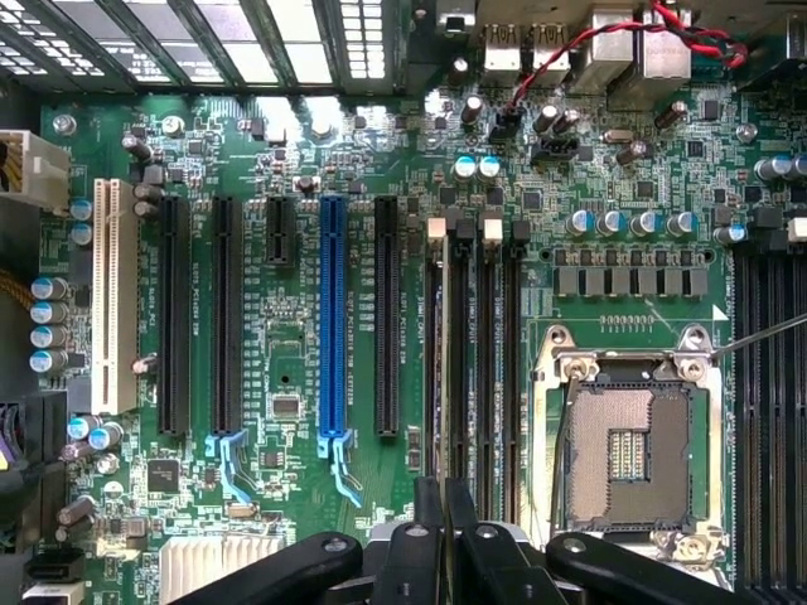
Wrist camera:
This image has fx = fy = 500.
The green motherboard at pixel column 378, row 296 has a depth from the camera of 19 cm.
